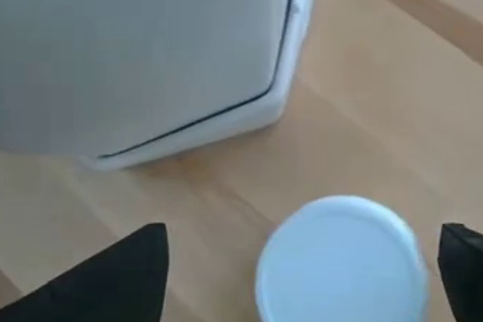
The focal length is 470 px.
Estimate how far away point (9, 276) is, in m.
0.190
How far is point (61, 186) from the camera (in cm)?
19.0
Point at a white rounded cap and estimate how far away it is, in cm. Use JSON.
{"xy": [342, 273], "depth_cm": 9.5}
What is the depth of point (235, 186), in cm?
17.6
